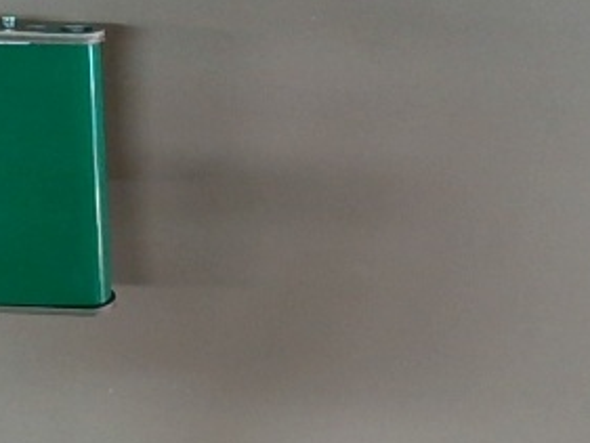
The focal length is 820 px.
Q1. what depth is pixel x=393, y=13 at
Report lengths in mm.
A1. ~465 millimetres

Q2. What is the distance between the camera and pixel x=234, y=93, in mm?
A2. ~480 millimetres

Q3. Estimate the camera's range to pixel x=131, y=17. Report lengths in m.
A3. ~0.459 metres

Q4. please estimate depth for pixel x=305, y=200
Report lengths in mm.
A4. ~510 millimetres

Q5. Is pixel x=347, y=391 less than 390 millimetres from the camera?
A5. nope

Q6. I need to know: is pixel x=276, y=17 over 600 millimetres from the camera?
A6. nope

